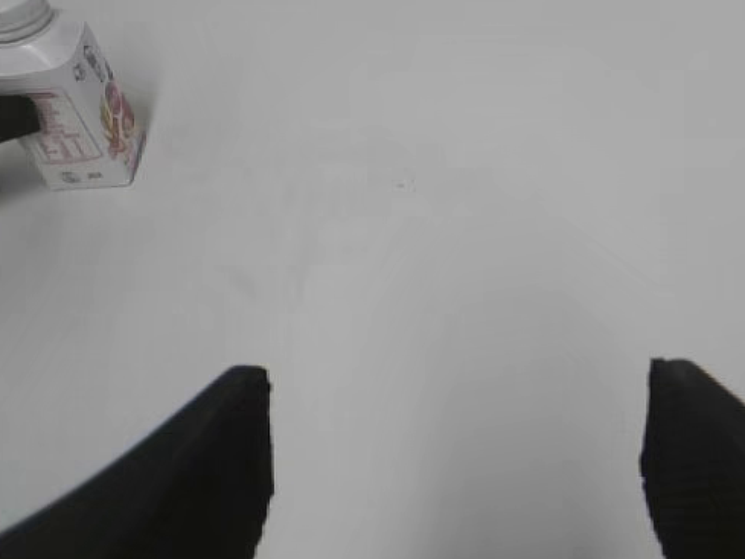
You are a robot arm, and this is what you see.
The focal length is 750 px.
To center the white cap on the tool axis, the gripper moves twenty-three centimetres to the left and three centimetres up.
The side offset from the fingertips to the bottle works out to twenty-two centimetres to the left.
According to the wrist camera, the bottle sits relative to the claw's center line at one centimetre up.
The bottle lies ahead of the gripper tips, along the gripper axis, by thirty-two centimetres.
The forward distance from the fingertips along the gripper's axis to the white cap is thirty-two centimetres.
